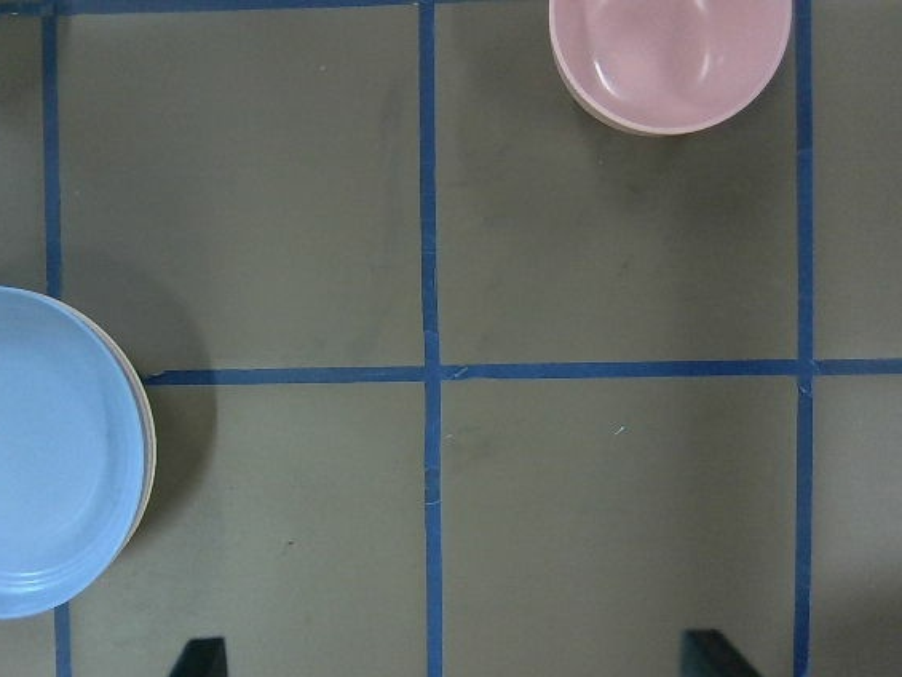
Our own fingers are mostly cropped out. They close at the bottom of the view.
- I'm aiming for the pink plate at (658, 67): left or right from here?
- right
- Please tell me the depth of the pink plate at (658, 67) as seen from the camera.
- approximately 46.2 cm
- Self-check: in my camera frame, up or down to aim at the pink plate at (658, 67)?
- up
